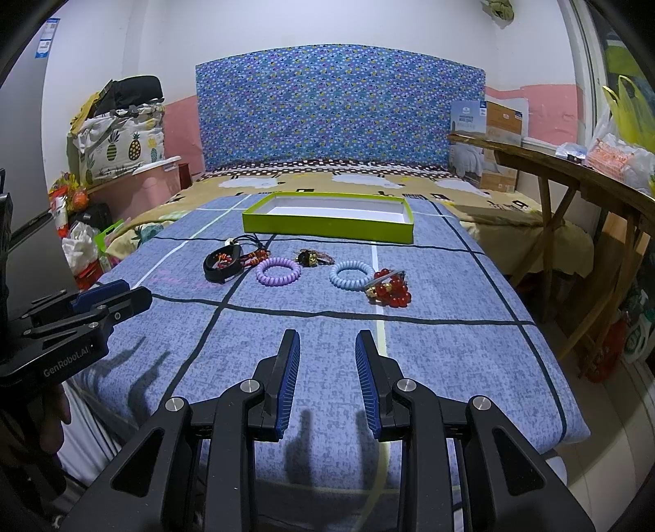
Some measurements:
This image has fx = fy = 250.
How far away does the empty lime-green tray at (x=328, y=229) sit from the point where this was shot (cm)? 38.1 cm
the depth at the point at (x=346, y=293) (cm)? 26.4 cm
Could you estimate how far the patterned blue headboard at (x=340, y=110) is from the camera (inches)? 52.0 in
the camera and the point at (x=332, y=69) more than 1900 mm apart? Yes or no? no
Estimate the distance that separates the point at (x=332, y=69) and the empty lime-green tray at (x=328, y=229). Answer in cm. 143.6 cm
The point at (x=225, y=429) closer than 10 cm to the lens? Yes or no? yes
